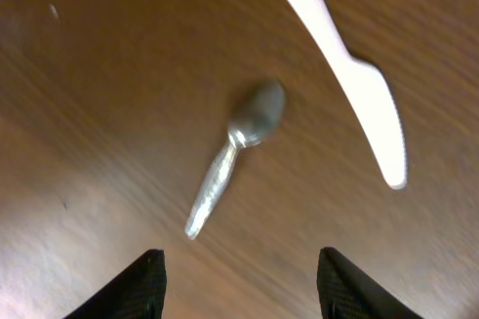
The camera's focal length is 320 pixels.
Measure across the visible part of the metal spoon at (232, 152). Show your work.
Real span ≈ 10.7 cm
Opposite edges: (193, 205), (281, 86)
Span in the image = sqrt((281 - 193)^2 + (205 - 86)^2) = 148 px
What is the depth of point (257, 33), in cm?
19.8
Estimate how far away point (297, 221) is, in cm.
22.0
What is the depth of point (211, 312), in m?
0.258
